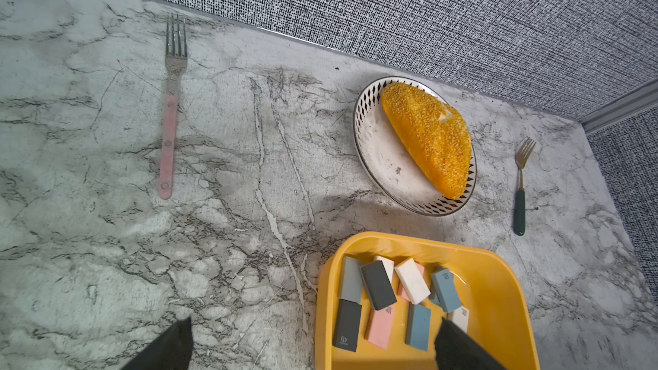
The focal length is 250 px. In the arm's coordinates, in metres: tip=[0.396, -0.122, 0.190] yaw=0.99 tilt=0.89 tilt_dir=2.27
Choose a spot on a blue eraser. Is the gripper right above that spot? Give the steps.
Blue eraser: pixel (418, 315)
Spot straight below the gripper: (250, 309)
Offset right in the picture ≈ 0.192 m
Offset up in the picture ≈ -0.009 m
Picture right, in the arm's axes = (cos(yaw), sin(yaw)) = (cos(0.99), sin(0.99)) = (0.549, 0.836)
Picture up, in the arm's axes = (-sin(yaw), cos(yaw)) = (-0.836, 0.549)
Move = offset right × picture right + offset up × picture up = 0.192 × (0.549, 0.836) + (-0.009) × (-0.836, 0.549) = (0.113, 0.156) m
New position = tip + move = (0.396, -0.122) + (0.113, 0.156) = (0.509, 0.034) m
Distance to move = √(0.113² + 0.156²) = 0.193 m
Lined up (within 0.02 m)? 0.193 ≥ 0.02, so no
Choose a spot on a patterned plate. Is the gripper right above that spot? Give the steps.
Patterned plate: pixel (391, 166)
Spot straight below the gripper: (250, 309)
Offset right in the picture ≈ 0.180 m
Offset up in the picture ≈ 0.168 m
Picture right, in the arm's axes = (cos(yaw), sin(yaw)) = (cos(0.99), sin(0.99)) = (0.549, 0.836)
Picture up, in the arm's axes = (-sin(yaw), cos(yaw)) = (-0.836, 0.549)
Move = offset right × picture right + offset up × picture up = 0.180 × (0.549, 0.836) + 0.168 × (-0.836, 0.549) = (-0.042, 0.243) m
New position = tip + move = (0.396, -0.122) + (-0.042, 0.243) = (0.354, 0.121) m
Distance to move = √((-0.042)² + 0.243²) = 0.247 m
Lined up (within 0.02 m)? 0.247 ≥ 0.02, so no
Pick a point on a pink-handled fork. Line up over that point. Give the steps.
Pink-handled fork: pixel (175, 61)
Spot straight below the gripper: (250, 309)
Offset right in the picture ≈ -0.111 m
Offset up in the picture ≈ 0.261 m
Picture right, in the arm's axes = (cos(yaw), sin(yaw)) = (cos(0.99), sin(0.99)) = (0.549, 0.836)
Picture up, in the arm's axes = (-sin(yaw), cos(yaw)) = (-0.836, 0.549)
Move = offset right × picture right + offset up × picture up = -0.111 × (0.549, 0.836) + 0.261 × (-0.836, 0.549) = (-0.279, 0.050) m
New position = tip + move = (0.396, -0.122) + (-0.279, 0.050) = (0.117, -0.072) m
Distance to move = √((-0.279)² + 0.050²) = 0.283 m
Lined up before the move (within 0.02 m)? 0.283 ≥ 0.02, so no
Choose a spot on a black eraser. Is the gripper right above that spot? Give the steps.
Black eraser: pixel (349, 309)
Spot straight below the gripper: (250, 309)
Offset right in the picture ≈ 0.100 m
Offset up in the picture ≈ -0.001 m
Picture right, in the arm's axes = (cos(yaw), sin(yaw)) = (cos(0.99), sin(0.99)) = (0.549, 0.836)
Picture up, in the arm's axes = (-sin(yaw), cos(yaw)) = (-0.836, 0.549)
Move = offset right × picture right + offset up × picture up = 0.100 × (0.549, 0.836) + (-0.001) × (-0.836, 0.549) = (0.056, 0.083) m
New position = tip + move = (0.396, -0.122) + (0.056, 0.083) = (0.452, -0.039) m
Distance to move = √(0.056² + 0.083²) = 0.100 m
Lined up (within 0.02 m)? 0.100 ≥ 0.02, so no
